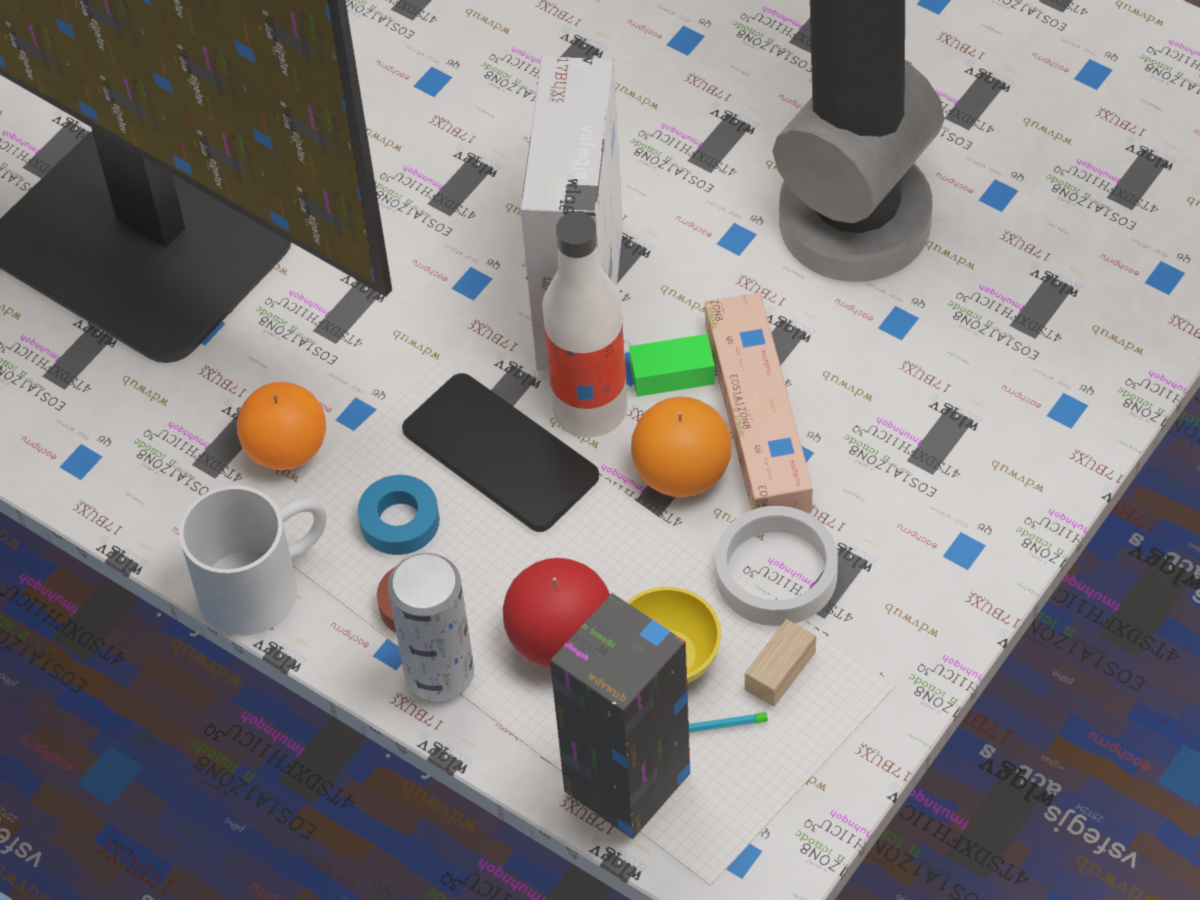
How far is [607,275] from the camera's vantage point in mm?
2459

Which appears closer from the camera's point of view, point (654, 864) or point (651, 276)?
point (654, 864)

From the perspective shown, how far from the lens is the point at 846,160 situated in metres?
2.421

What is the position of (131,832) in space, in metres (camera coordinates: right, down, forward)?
(-0.485, 0.396, 3.227)

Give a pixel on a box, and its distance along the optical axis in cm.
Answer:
(570, 172), 235.0 cm

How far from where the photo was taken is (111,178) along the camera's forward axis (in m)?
2.547

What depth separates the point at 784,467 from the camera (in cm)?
240.3

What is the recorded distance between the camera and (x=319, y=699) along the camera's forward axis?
7.737 feet

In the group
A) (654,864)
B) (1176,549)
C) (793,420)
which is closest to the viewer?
(654,864)

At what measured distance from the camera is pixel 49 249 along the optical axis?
258.4 cm

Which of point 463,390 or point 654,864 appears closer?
point 654,864

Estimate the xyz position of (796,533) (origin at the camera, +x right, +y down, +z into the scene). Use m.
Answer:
(0.152, 0.064, 2.404)

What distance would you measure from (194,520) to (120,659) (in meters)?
1.033

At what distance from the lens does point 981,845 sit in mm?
3178

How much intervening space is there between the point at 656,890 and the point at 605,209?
531mm

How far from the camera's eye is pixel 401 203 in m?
2.608

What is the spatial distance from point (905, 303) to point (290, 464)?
0.516m

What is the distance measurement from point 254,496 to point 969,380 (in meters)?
0.579
